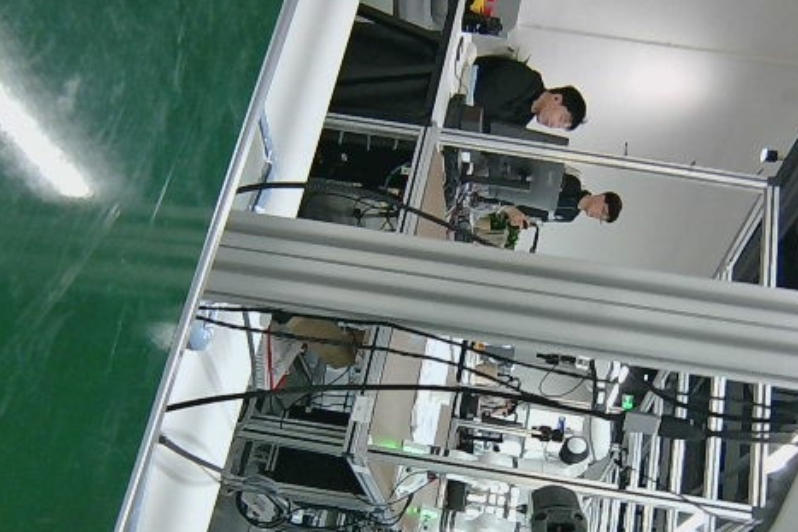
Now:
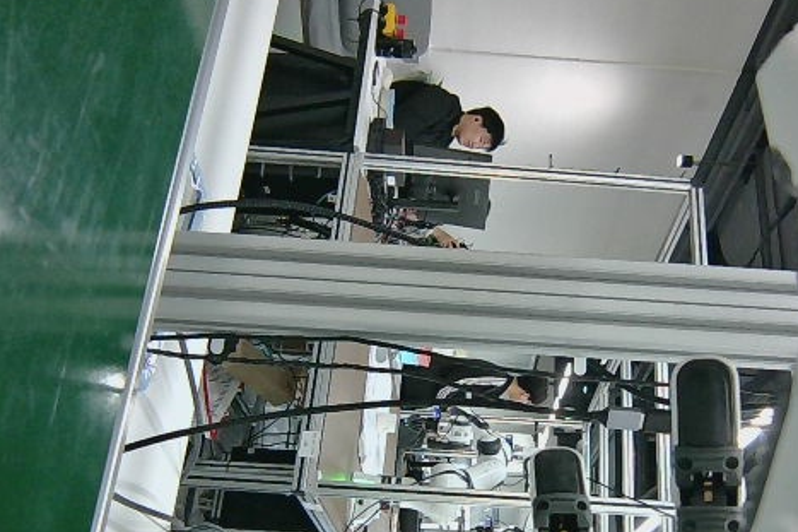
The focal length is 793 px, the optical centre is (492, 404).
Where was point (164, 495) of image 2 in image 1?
[217, 447]
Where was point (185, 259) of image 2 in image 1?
[239, 237]
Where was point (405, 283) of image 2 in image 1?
[447, 276]
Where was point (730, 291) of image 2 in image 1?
[762, 311]
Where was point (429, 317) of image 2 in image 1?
[466, 311]
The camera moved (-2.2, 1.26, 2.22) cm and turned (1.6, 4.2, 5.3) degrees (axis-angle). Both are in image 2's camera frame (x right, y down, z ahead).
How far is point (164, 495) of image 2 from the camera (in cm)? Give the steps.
In image 1: (217, 447)
Lens distortion: small
Corrected for the turn = (217, 447) rotated by (-1.6, -4.2, -5.3) degrees = (156, 500)
Disparity in x = 156 - 164 = -8 px, too small to triangulate
Depth by eye ~ 110.2 cm
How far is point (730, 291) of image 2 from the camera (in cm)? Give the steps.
In image 1: (762, 311)
Lens distortion: small
Corrected for the turn = (762, 311) rotated by (-1.6, -4.2, -5.3) degrees = (690, 314)
Disparity in x = 690 - 730 = -40 px
Pixels from centre = 690 - 492 = 198 px
Depth = (focal length * move right - pixels from centre * move ahead) / disparity = (793 * (-2.2) - 198 * 2.22) / (-40) = (-1744.6 - 439.56) / (-40) = -2184.16 / (-40) = 54.6 cm
